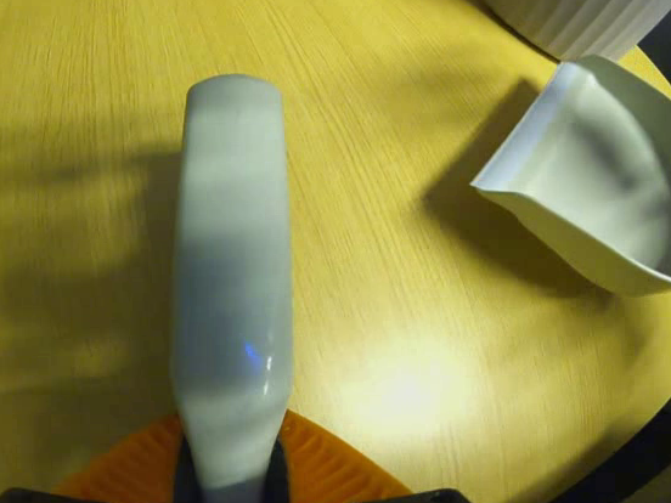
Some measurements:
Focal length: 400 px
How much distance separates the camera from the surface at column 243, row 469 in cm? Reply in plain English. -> The surface at column 243, row 469 lies at roughly 8.8cm from the camera.
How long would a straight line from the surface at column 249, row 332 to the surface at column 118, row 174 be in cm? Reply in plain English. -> The vector from the surface at column 249, row 332 to the surface at column 118, row 174 has a length of 14.8cm.
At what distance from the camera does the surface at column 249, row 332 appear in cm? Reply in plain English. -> Looking through the camera, the surface at column 249, row 332 is about 9.2cm away.
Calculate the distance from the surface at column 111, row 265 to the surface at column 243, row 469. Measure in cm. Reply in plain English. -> A straight line from the surface at column 111, row 265 to the surface at column 243, row 469 would be 13.4cm long.
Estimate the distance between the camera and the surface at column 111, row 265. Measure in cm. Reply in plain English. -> The surface at column 111, row 265 appears at a camera distance of 16.9cm.
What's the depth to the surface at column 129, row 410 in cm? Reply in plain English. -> The estimated depth of the surface at column 129, row 410 from the camera is 15.2cm.
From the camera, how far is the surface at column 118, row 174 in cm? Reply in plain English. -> The distance between the camera and the surface at column 118, row 174 comes out to 18.1cm.
